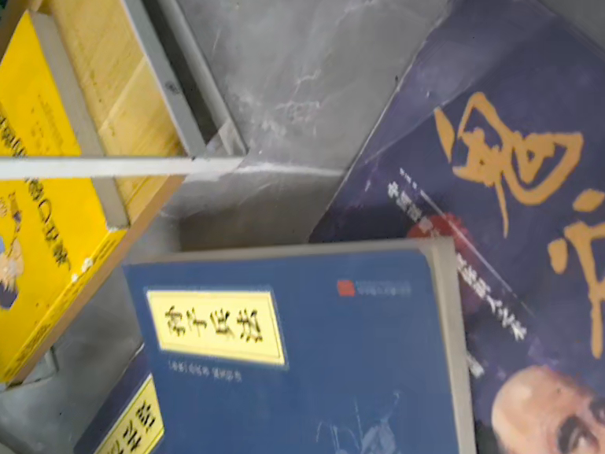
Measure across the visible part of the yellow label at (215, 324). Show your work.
Real span ≈ 3.3 cm
Edge pixels: (215, 357), (217, 290)
Apparent span = √((217 − 215)² + (357 − 290)²) = 67 px
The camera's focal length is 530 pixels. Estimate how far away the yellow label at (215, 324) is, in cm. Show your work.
Depth = focal length × real span ÷ apparent span = 530 × 3.3 ÷ 67 = 26.1 cm
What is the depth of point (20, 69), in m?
0.321
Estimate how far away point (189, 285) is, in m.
0.259
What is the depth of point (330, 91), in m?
0.237
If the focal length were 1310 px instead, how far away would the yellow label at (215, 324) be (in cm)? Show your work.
Depth = focal length × real span ÷ apparent span = 1310 × 3.3 ÷ 67 = 64.5 cm
